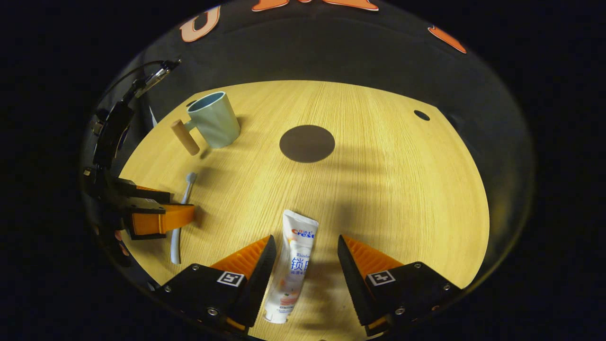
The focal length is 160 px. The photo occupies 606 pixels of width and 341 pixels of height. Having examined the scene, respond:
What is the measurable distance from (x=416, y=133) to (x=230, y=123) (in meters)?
0.382

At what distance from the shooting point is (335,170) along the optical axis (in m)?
0.215

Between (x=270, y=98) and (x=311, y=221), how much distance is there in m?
0.349

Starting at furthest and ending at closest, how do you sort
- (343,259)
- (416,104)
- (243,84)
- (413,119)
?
(243,84)
(416,104)
(413,119)
(343,259)

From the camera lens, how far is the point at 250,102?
33.9cm

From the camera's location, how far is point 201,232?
16.5cm

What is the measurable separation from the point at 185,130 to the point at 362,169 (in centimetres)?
28.8

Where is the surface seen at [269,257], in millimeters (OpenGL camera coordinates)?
(-32, -85, -115)

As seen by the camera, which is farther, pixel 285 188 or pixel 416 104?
pixel 416 104

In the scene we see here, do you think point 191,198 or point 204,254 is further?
point 191,198

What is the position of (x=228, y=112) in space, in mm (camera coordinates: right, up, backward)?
(-129, 120, -213)

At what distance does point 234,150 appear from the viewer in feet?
0.805

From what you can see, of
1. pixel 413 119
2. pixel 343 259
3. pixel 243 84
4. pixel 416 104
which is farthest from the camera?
pixel 243 84

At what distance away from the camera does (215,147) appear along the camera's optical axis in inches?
9.72

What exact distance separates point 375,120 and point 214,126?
0.314 m

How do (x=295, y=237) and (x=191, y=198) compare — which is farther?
(x=191, y=198)

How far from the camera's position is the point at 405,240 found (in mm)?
151

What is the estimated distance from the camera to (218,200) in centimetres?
19.4

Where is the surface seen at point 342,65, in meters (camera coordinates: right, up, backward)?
(0.110, 0.369, -0.326)

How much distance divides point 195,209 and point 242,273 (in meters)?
0.167

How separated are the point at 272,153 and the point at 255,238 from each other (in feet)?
0.482

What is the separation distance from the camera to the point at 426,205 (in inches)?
6.86

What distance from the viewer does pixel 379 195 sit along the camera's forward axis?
0.191m
